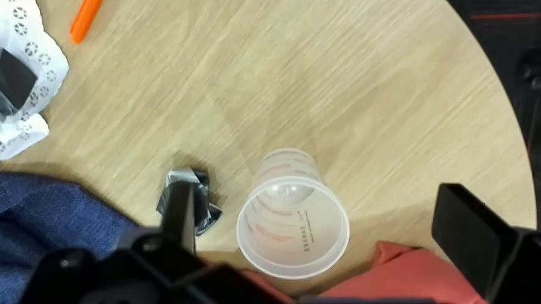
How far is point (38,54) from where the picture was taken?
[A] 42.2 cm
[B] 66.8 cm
A
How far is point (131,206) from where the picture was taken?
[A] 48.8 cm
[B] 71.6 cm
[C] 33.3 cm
A
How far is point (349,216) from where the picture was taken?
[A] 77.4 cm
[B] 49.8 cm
B
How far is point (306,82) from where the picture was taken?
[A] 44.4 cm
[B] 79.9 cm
A
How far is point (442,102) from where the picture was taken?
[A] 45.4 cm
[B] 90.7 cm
A
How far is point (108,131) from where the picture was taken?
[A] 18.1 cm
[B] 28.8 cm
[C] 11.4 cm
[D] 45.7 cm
D
